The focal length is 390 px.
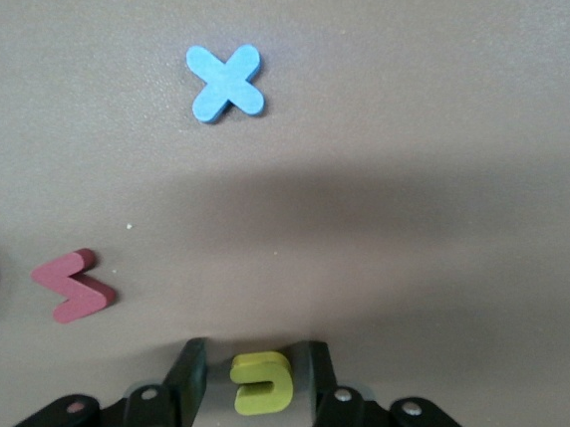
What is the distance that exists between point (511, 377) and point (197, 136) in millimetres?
161

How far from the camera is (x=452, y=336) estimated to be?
0.156 meters

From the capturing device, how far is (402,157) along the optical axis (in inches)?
5.65

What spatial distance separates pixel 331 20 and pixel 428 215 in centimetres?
7.9

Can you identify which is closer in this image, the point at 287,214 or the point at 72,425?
the point at 72,425

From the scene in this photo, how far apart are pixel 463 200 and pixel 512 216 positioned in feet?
0.067

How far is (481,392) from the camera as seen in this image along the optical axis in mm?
160

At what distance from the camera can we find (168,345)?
0.156 metres

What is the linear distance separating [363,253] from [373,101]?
0.187ft

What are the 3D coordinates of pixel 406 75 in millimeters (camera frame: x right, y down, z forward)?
(43, -50, 139)

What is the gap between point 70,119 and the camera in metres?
0.141

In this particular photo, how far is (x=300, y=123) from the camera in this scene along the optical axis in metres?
0.141

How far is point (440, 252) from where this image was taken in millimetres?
150

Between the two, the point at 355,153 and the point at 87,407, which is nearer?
the point at 87,407

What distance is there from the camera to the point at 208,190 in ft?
0.477

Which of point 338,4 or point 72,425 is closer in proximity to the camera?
point 72,425

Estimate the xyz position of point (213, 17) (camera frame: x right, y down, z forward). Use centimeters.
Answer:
(-2.5, -6.8, 13.5)

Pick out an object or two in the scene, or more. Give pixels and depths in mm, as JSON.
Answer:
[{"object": "red letter", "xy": [73, 286], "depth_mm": 144}]
